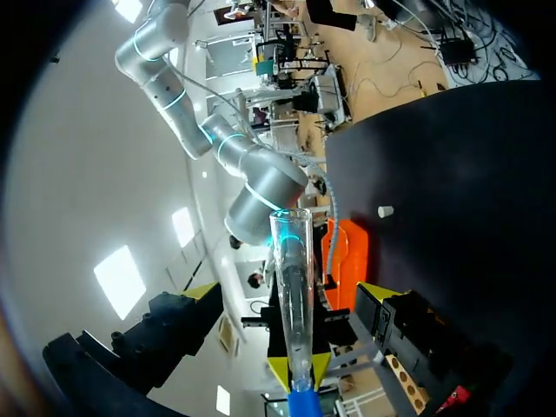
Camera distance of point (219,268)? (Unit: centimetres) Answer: About 419 centimeters
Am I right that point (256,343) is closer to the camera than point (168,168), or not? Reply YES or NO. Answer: NO
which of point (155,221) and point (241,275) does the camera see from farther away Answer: Point (241,275)
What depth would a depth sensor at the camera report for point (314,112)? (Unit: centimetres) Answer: About 188 centimeters
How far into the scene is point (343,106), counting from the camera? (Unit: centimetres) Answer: About 176 centimeters
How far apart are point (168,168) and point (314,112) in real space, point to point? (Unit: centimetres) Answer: About 248 centimeters
